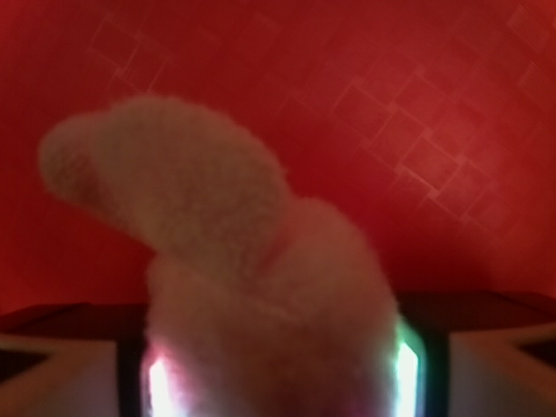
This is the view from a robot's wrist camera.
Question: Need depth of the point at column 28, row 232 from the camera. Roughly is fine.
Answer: About 7 cm

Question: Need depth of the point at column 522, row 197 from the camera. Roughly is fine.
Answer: About 6 cm

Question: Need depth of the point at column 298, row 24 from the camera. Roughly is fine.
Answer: About 6 cm

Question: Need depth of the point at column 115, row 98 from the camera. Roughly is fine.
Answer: About 6 cm

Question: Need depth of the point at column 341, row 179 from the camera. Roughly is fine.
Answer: About 6 cm

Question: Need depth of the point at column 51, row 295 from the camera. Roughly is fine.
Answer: About 7 cm

